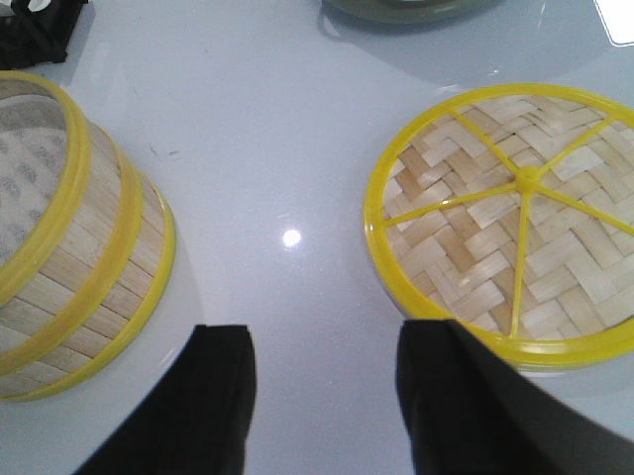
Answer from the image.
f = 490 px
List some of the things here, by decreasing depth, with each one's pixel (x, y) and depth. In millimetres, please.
black plastic part: [28, 39], 567 mm
round woven bamboo lid: [33, 137], 394 mm
woven bamboo basket: [506, 213], 319 mm
woven bamboo basket: [87, 239], 313 mm
black plastic part: [466, 411], 81 mm
black plastic part: [196, 421], 77 mm

